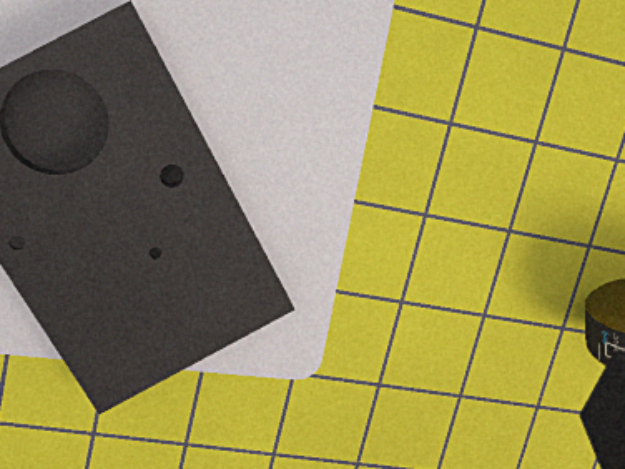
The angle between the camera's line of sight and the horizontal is 69 deg.
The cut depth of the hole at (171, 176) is 1 cm.
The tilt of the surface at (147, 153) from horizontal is 0 deg.
